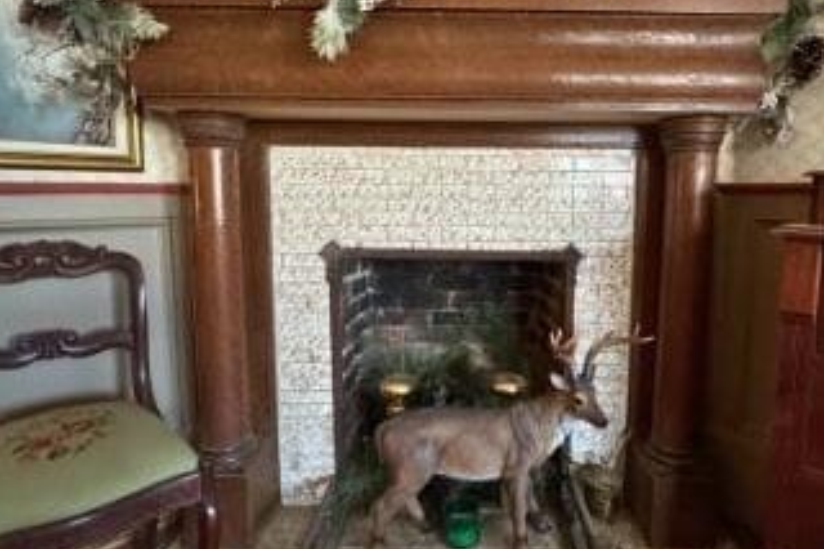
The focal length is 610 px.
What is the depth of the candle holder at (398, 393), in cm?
216.3
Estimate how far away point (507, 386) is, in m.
2.178
